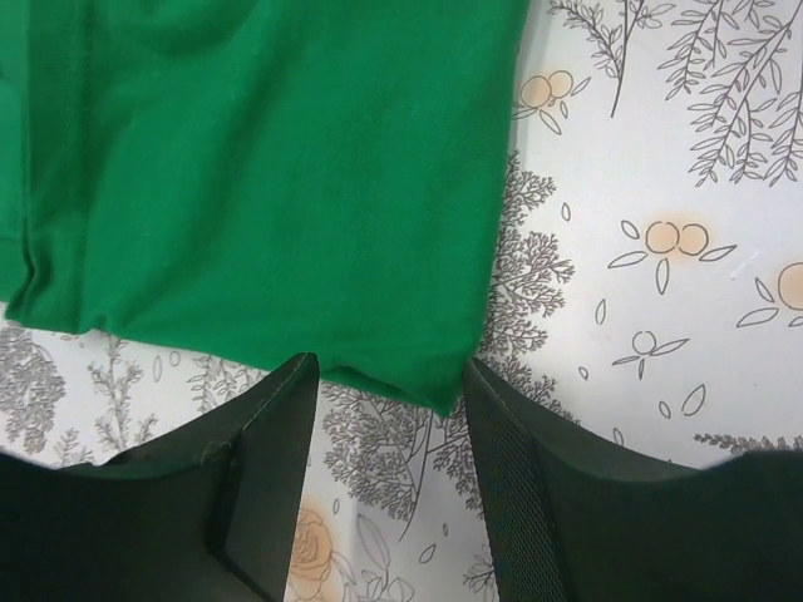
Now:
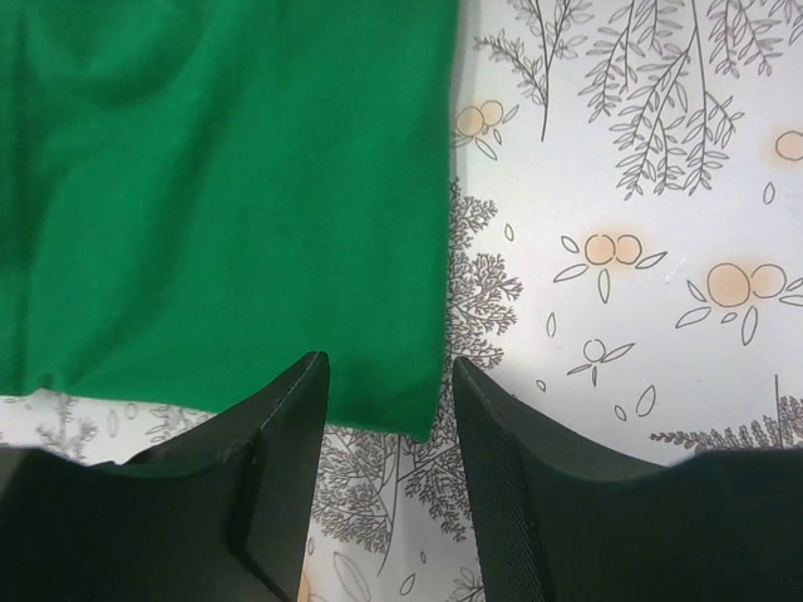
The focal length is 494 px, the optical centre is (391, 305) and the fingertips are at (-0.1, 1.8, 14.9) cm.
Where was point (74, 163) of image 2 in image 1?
[135, 112]
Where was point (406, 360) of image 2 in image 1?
[444, 333]
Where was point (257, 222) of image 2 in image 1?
[308, 182]
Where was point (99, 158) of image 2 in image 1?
[159, 108]
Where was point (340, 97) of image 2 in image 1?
[402, 58]
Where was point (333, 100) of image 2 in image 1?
[394, 61]
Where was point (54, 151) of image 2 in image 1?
[116, 98]
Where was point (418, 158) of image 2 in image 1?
[478, 128]
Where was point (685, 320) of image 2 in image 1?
[748, 320]
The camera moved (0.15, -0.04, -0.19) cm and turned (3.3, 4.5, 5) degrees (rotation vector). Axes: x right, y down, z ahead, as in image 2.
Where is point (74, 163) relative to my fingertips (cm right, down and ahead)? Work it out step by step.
In image 1: (135, 112)
Lens distortion: small
Without the rotation = (135, 112) rotated by (-3.3, -4.5, -5) degrees = (74, 161)
Parallax in y = 161 - 163 = -2 px, too small to triangulate
Estimated depth ≈ 19.6 cm
Right of the camera ≈ -12.8 cm
Down from the camera ≈ -5.7 cm
From the fingertips = (right, down, depth) - fingertips = (-12.8, -5.7, 19.6) - (-0.1, 1.8, 14.9) = (-12.7, -7.5, 4.7) cm
Between the fingers? no
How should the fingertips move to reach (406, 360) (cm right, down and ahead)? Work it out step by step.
In image 1: (444, 333)
Lens distortion: small
Without the rotation = (444, 333) rotated by (-3.3, -4.5, -5) degrees = (409, 358)
Parallax in x = 409 - 406 = 3 px, too small to triangulate
Estimated depth ≈ 16.7 cm
Right of the camera = (x - centre x) · depth / focal length = (406 - 391) · 16.7 / 494 = 0.5 cm
Down from the camera = (y - centre y) · depth / focal length = (360 - 305) · 16.7 / 494 = 1.9 cm
From the fingertips = (right, down, depth) - fingertips = (0.5, 1.9, 16.7) - (-0.1, 1.8, 14.9) = (0.6, 0.1, 1.8) cm
Between the fingers? maybe
